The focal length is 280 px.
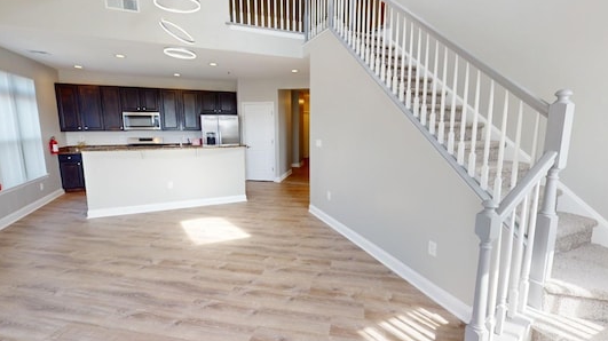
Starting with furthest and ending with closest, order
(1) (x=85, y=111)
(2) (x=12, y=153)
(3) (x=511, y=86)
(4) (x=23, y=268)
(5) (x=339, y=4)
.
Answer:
(1) (x=85, y=111) → (2) (x=12, y=153) → (5) (x=339, y=4) → (4) (x=23, y=268) → (3) (x=511, y=86)

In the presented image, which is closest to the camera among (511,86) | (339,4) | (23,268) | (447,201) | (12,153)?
(511,86)

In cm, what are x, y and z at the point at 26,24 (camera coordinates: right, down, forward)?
(-316, -167, 326)

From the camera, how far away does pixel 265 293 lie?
96.1 inches

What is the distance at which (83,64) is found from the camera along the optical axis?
5.25m

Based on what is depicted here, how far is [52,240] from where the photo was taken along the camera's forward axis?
355 centimetres

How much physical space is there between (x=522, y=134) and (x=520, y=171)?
21.0 inches

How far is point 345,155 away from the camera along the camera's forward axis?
3487mm

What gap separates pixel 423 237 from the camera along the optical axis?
7.90 feet

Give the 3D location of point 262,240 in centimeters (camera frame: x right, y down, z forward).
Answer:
(-50, 85, 349)

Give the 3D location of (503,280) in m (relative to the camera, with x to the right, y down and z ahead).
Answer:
(1.10, 0.61, 1.55)

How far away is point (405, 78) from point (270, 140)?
13.7 feet

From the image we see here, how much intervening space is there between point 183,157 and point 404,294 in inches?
154

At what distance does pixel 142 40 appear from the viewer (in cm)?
374

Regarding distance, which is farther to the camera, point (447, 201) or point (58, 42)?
point (58, 42)

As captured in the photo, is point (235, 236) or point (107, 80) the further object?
point (107, 80)

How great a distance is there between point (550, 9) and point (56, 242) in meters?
5.72

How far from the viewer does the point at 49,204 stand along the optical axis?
16.8 feet

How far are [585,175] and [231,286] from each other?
10.3 ft

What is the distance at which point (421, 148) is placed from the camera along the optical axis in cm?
232

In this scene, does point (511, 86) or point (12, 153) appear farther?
point (12, 153)

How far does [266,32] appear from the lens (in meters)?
4.34

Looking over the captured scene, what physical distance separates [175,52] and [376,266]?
13.0 ft
